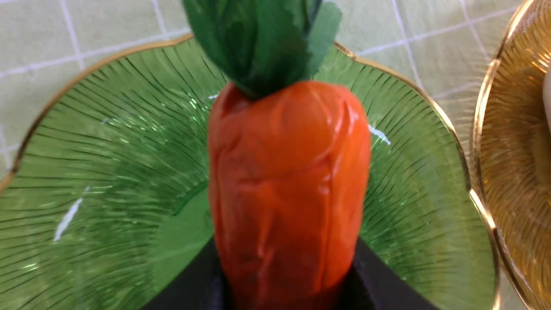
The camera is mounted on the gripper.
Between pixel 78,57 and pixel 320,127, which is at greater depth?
pixel 78,57
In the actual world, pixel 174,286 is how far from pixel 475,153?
about 196 millimetres
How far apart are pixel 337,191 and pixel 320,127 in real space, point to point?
about 13 millimetres
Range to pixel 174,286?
about 83 millimetres
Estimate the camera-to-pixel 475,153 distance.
about 222 millimetres
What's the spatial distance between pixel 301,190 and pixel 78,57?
about 198 millimetres
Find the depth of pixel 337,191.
about 72 millimetres
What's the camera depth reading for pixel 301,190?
about 70 millimetres
